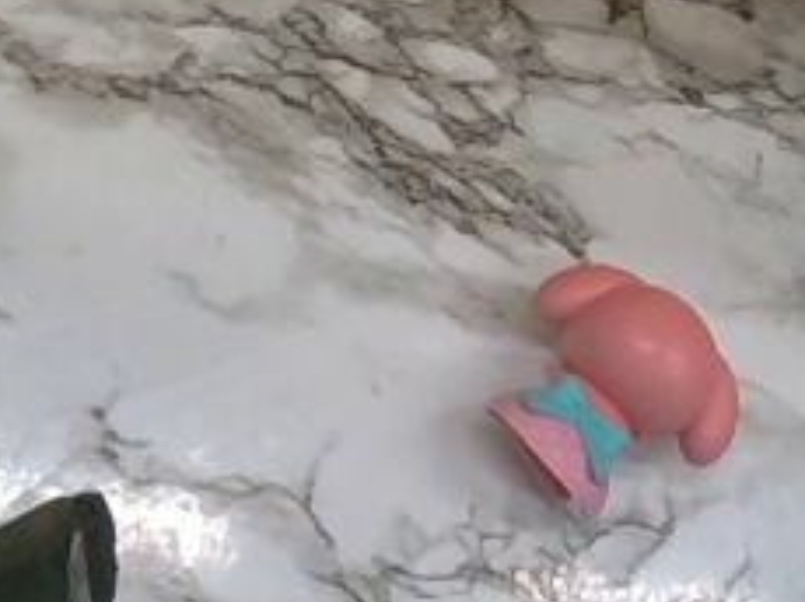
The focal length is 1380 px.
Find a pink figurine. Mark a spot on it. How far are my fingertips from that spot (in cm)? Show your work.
Where the fingertips would meet: at (489, 536), depth ≈ 14.9 cm
Pink figurine: at (645, 372), depth ≈ 33.0 cm
Forward = object depth − fingertip depth = 33.0 − 14.9 = 18.1 cm
Right of the fingertips ≈ 3.0 cm
Down from the fingertips ≈ -1.6 cm
Total distance = √(forward² + right² + down²) = √(18.1² + 3.0² + (-1.6)²) = 18.4 cm
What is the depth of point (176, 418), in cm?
33.2
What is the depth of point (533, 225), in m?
0.371
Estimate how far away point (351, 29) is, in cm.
36.8
